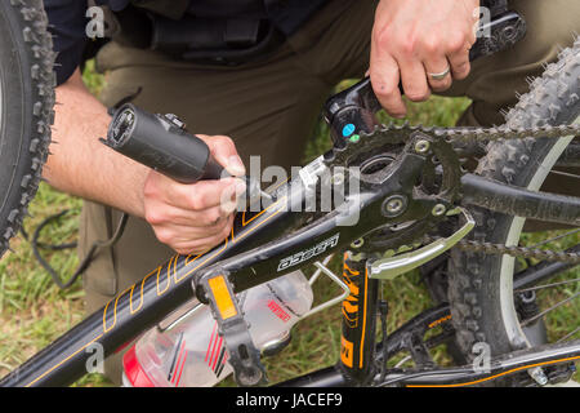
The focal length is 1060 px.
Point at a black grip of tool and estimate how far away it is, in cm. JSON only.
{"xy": [161, 145], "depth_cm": 77.9}
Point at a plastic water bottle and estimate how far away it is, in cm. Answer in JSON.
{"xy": [205, 343], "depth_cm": 99.2}
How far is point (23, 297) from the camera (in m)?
1.25
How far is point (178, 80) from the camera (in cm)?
116.0
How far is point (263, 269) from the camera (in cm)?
81.0
